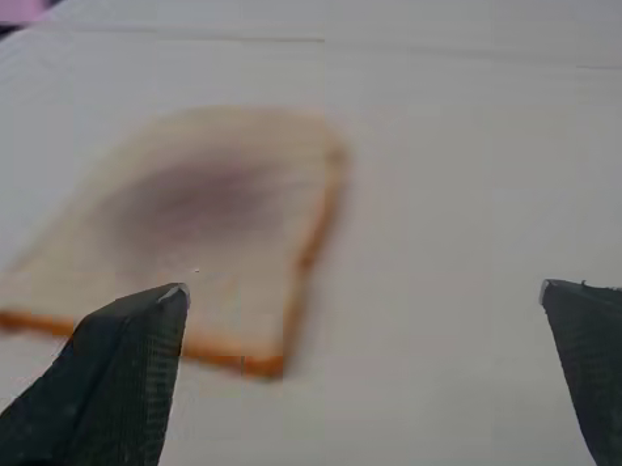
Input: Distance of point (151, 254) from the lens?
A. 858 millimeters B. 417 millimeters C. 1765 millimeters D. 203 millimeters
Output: D. 203 millimeters
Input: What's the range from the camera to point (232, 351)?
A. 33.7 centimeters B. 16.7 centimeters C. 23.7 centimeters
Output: B. 16.7 centimeters
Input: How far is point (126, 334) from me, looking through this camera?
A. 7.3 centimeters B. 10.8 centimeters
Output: A. 7.3 centimeters
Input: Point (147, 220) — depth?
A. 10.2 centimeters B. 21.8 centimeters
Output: B. 21.8 centimeters
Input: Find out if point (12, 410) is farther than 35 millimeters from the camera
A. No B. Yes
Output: B. Yes
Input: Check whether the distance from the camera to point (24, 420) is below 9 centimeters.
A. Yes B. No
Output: A. Yes
